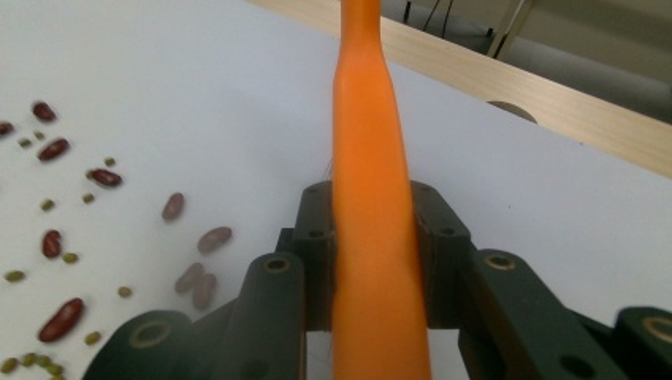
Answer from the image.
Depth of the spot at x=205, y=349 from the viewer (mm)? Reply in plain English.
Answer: The spot at x=205, y=349 appears at a camera distance of 60mm.
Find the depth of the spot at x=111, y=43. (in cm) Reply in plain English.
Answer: The camera is separated from the spot at x=111, y=43 by 25.5cm.
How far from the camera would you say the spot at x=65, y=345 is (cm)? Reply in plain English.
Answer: The spot at x=65, y=345 appears at a camera distance of 13.1cm.
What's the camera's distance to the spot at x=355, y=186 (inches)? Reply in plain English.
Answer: Measured from the camera, the spot at x=355, y=186 is 2.9in away.
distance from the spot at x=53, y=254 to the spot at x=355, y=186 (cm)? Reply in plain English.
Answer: The straight-line distance between the spot at x=53, y=254 and the spot at x=355, y=186 is 15.3cm.
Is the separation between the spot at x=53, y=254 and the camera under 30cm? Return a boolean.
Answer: True
